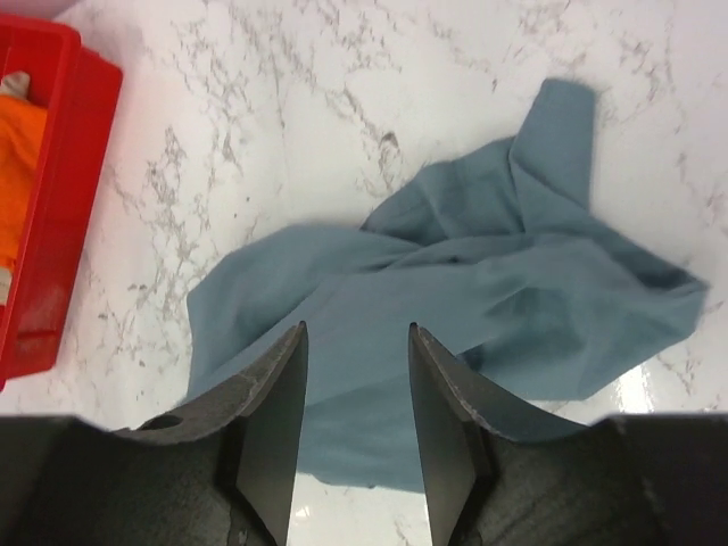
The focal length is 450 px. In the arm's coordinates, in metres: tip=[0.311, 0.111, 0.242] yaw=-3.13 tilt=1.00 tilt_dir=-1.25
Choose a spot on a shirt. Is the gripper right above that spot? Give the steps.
Shirt: pixel (455, 296)
Where the gripper would land: (467, 318)
Gap right in the picture ≈ -0.007 m
Gap up in the picture ≈ 0.015 m
Picture right, in the arm's axes = (cos(yaw), sin(yaw)) = (cos(-3.13), sin(-3.13)) = (-1.000, -0.012)
Picture up, in the arm's axes = (-sin(yaw), cos(yaw)) = (0.012, -1.000)
Move = gap right × picture right + gap up × picture up = -0.007 × (-1.000, -0.012) + 0.015 × (0.012, -1.000) = (0.007, -0.015) m
New position = tip + move = (0.311, 0.111) + (0.007, -0.015) = (0.318, 0.096) m
Length of the move = √(0.007² + (-0.015)²) = 0.017 m
Lined up (within 0.02 m)? 0.017 < 0.02, so yes
